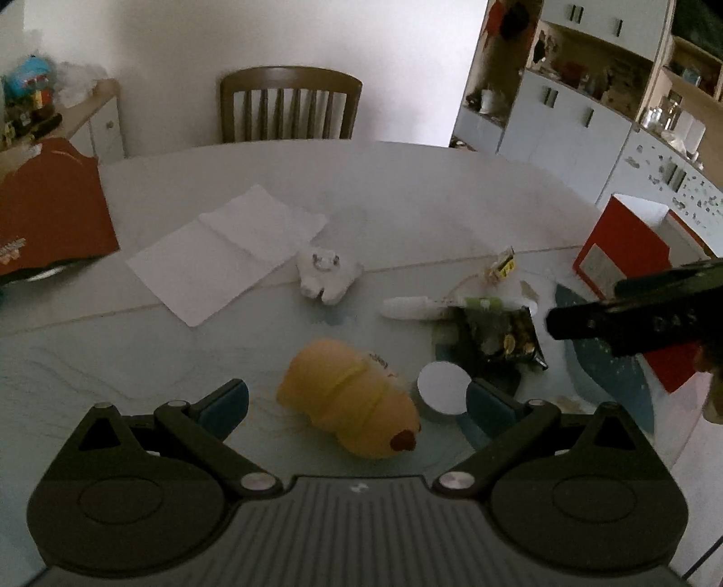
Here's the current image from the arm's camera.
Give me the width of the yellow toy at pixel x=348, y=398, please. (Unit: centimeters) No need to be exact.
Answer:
5cm
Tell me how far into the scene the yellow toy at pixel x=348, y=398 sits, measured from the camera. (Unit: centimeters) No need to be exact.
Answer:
16cm
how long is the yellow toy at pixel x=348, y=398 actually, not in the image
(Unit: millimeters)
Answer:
76mm
